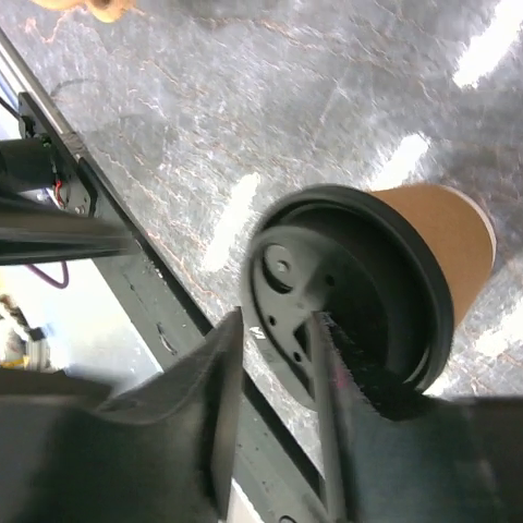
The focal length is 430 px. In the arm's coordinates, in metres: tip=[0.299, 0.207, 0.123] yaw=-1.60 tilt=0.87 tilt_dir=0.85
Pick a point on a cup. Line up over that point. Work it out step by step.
Cup: pixel (439, 238)
Where the gripper would land: (296, 311)
Offset right in the picture ≈ 0.034 m
Offset up in the picture ≈ 0.027 m
Picture right, in the arm's axes = (cos(yaw), sin(yaw)) = (cos(-1.60), sin(-1.60)) = (-0.029, -1.000)
Picture up, in the arm's axes = (-sin(yaw), cos(yaw)) = (1.000, -0.029)
Move = offset right * picture right + offset up * picture up = 0.034 * (-0.029, -1.000) + 0.027 * (1.000, -0.029) = (0.026, -0.035) m
Target = tip + move = (0.299, 0.207) + (0.026, -0.035) = (0.325, 0.172) m
Distance to move = sqrt(0.026^2 + (-0.035)^2) = 0.044 m
Lined up before the move (within 0.02 m)? 0.044 >= 0.02, so no
